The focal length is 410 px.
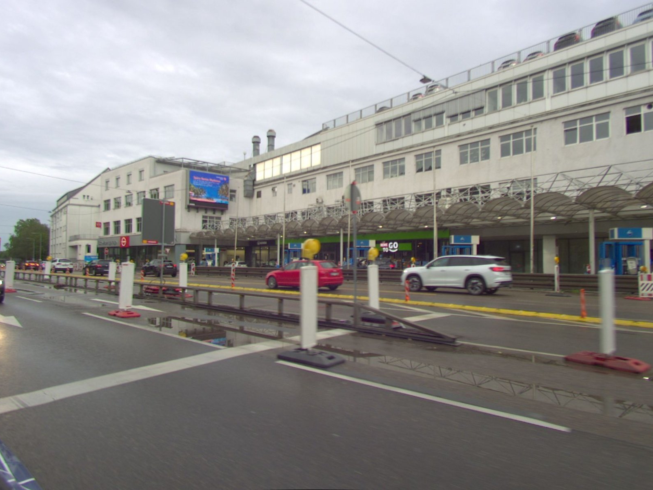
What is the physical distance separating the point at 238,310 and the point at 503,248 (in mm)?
33456

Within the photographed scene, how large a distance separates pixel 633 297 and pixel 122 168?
224 feet

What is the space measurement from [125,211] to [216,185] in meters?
19.5

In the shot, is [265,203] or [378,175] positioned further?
[265,203]

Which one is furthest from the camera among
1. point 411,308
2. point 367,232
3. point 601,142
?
point 367,232

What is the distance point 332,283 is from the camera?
57.1 ft

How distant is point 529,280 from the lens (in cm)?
1583

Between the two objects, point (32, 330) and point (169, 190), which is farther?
point (169, 190)

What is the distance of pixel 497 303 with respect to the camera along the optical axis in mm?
13872

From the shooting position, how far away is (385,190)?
42288mm

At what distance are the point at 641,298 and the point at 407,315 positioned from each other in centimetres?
962

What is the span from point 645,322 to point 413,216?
1910 cm

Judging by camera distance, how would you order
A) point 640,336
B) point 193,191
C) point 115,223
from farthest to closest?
point 115,223 > point 193,191 > point 640,336

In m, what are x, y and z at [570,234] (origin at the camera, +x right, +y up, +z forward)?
(17.78, 0.72, 30.16)

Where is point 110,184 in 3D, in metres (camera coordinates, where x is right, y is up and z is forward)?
(-36.94, 10.00, 68.67)

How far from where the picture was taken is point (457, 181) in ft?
119

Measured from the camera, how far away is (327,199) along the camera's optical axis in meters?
48.8

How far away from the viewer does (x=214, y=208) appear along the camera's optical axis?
56.4 m

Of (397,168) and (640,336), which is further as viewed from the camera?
(397,168)

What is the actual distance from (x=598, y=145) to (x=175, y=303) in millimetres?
29524

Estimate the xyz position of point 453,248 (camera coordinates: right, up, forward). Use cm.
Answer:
(908, -20, 2952)

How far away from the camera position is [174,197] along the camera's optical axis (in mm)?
55159

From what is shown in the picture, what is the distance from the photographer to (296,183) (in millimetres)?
53334
